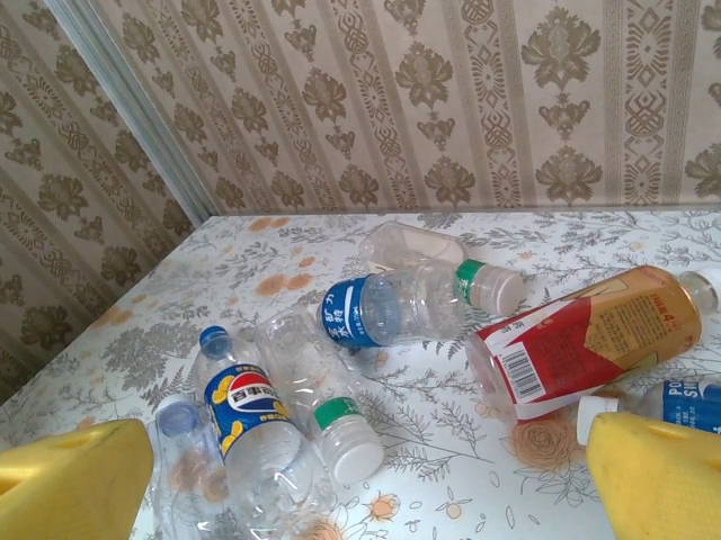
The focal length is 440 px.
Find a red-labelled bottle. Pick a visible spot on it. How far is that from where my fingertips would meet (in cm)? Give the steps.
Where the fingertips would meet: pixel (369, 437), depth ≈ 9.3 cm
Red-labelled bottle: pixel (563, 343), depth ≈ 27.6 cm
Forward = object depth - fingertip depth = 27.6 - 9.3 = 18.3 cm
Right of the fingertips ≈ 12.5 cm
Down from the fingertips ≈ 1.1 cm
Distance = √(forward² + right² + down²) = √(18.3² + 12.5² + 1.1²) = 22.2 cm
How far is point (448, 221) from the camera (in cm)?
53.7
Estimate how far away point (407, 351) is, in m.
0.400
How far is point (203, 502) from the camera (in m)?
0.348
